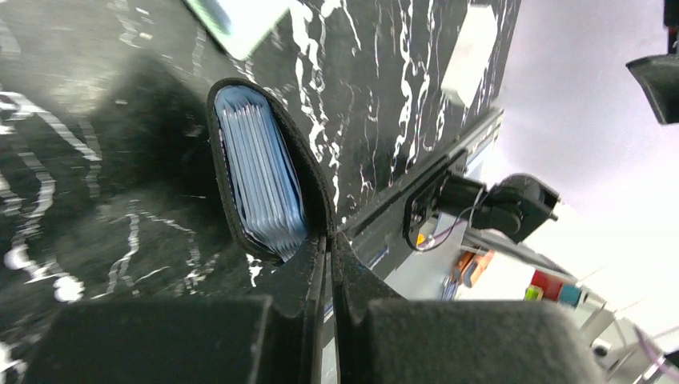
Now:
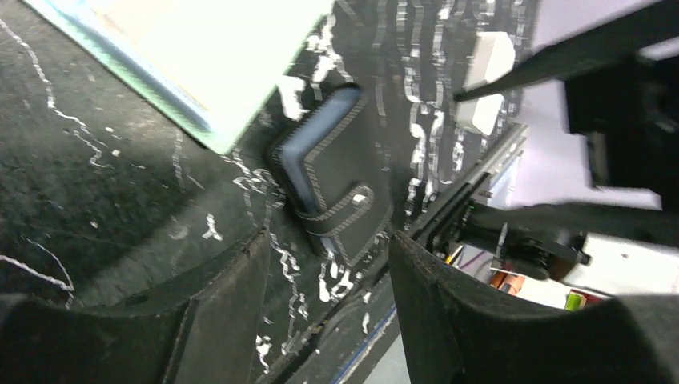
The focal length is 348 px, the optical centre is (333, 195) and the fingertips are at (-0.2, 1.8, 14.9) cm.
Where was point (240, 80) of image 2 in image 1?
out of view
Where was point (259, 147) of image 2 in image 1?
[269, 66]
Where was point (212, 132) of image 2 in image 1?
[232, 35]
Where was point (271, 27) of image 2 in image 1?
out of view
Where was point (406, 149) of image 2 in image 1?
[395, 106]
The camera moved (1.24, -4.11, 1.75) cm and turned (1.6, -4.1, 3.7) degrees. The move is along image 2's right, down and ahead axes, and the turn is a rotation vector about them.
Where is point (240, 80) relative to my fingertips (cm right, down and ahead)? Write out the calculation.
In image 1: out of view, so can't triangulate
Depth by eye ≈ 15.1 cm
Right of the camera = (x − centre x) × depth ÷ focal length = (240 − 333) × 15.1 ÷ 348 = -4.0 cm
Down from the camera = (y − centre y) × depth ÷ focal length = (80 − 195) × 15.1 ÷ 348 = -5.0 cm
From the fingertips = (right, down, depth) − fingertips = (-4.0, -5.0, 15.1) − (-0.2, 1.8, 14.9) = (-3.8, -6.8, 0.2) cm
Would closing now pinch that exact spot? no
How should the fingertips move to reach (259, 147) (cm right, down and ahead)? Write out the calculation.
In image 1: (269, 66)
Lens distortion: small
Corrected for the turn = (269, 66) rotated by (-1.6, 4.1, -3.7) degrees = (287, 82)
Shift in y = 82 − 147 = -65 px
Pixels from centre = 82 − 195 = -113 px
Depth = (focal length × move down − pixels from centre × move ahead) ÷ shift = (348 × (-4.11) − (-113) × 1.75) ÷ (-65) = (-1430.28 − (-197.75)) ÷ (-65) = -1232.53 ÷ (-65) = 19.0 cm
Right of the camera = (x − centre x) × depth ÷ focal length = (259 − 333) × 19.0 ÷ 348 = -4.0 cm
Down from the camera = (y − centre y) × depth ÷ focal length = (147 − 195) × 19.0 ÷ 348 = -2.6 cm
From the fingertips = (right, down, depth) − fingertips = (-4.0, -2.6, 19.0) − (-0.2, 1.8, 14.9) = (-3.8, -4.4, 4.1) cm
Would closing now pinch that exact spot? no
